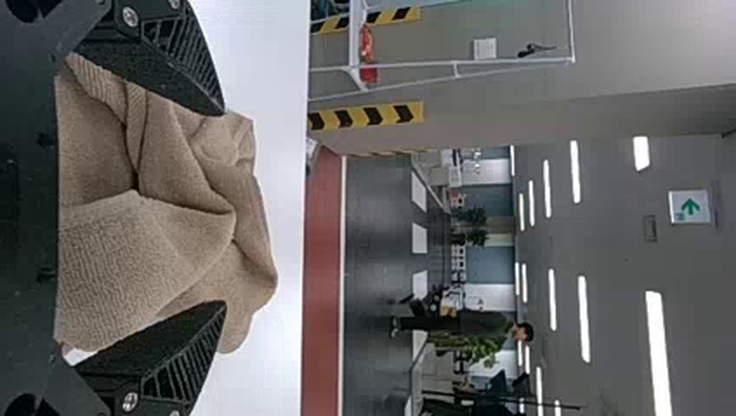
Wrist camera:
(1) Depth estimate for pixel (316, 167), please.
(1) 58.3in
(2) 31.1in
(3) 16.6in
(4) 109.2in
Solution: 4
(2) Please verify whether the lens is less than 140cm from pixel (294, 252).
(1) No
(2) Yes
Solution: 2
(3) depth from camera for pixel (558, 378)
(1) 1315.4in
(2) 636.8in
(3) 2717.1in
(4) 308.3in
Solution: 4
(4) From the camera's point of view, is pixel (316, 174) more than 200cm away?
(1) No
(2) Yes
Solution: 2
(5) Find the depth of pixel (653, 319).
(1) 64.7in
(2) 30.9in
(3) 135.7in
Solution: 3
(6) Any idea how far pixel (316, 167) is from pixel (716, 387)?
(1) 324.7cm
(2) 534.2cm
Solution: 1
